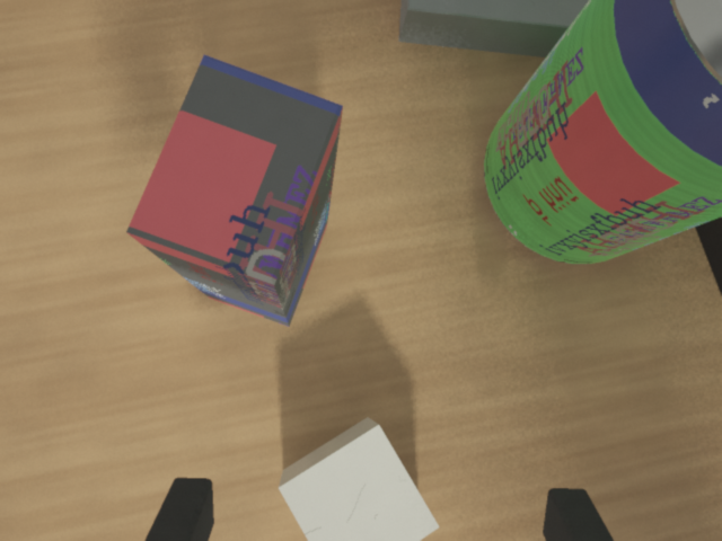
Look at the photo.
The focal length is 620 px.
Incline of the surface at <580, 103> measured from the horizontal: 90°
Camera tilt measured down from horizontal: 79°
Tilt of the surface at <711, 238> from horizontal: 90°
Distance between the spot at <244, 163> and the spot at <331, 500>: 0.101 metres
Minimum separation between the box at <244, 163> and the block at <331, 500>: 0.039 metres
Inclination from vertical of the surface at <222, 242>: 90°
